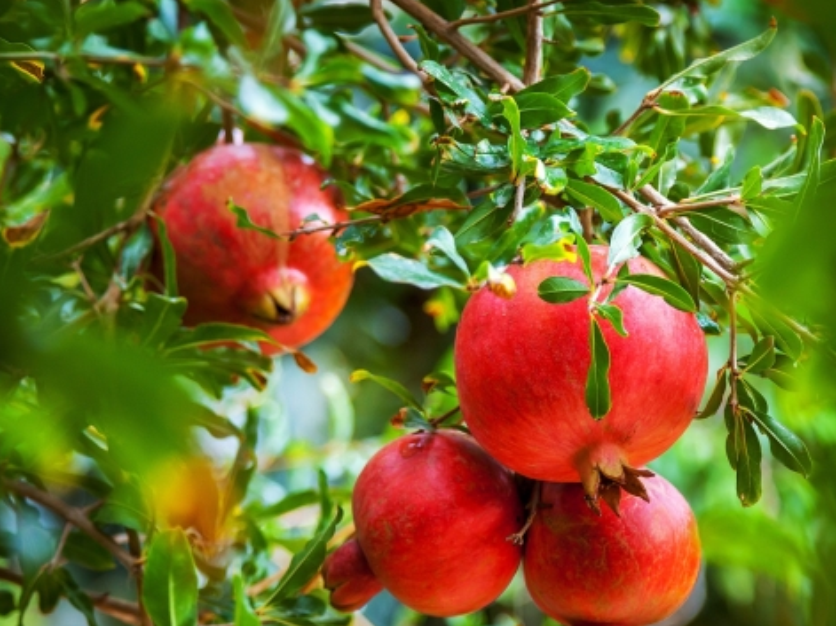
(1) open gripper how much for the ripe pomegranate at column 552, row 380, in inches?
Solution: approximately 3.4 inches
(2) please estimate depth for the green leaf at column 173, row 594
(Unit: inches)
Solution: approximately 25.4 inches
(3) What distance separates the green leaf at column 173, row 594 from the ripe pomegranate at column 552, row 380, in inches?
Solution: approximately 6.2 inches
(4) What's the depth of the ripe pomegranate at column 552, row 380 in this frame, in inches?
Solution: approximately 24.5 inches
